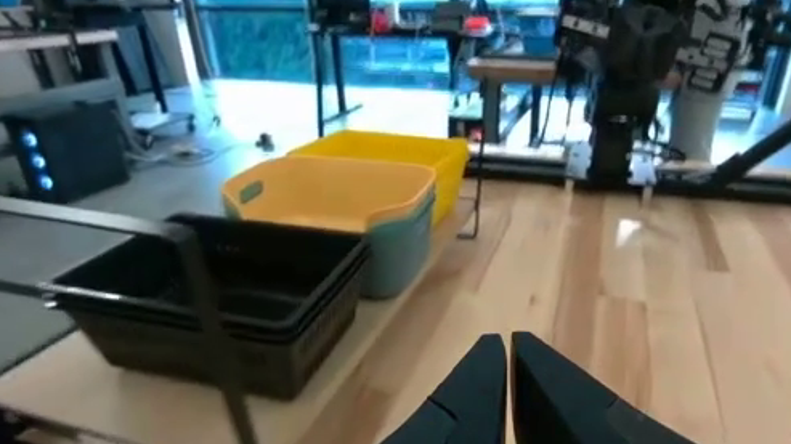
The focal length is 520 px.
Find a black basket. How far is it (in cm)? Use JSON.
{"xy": [286, 270], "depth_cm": 36.4}
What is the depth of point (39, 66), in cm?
313.8
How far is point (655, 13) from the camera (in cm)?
52.0
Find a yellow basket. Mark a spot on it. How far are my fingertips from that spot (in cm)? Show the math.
Where the fingertips would meet: pixel (505, 357), depth ≈ 11.0 cm
Yellow basket: pixel (312, 191), depth ≈ 46.1 cm
Forward = object depth - fingertip depth = 46.1 - 11.0 = 35.1 cm
Right of the fingertips ≈ -13.9 cm
Down from the fingertips ≈ -8.6 cm
Distance = sqrt(forward^2 + right^2 + down^2) = sqrt(35.1^2 + (-13.9)^2 + (-8.6)^2) = 38.7 cm
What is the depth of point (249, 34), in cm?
458.3
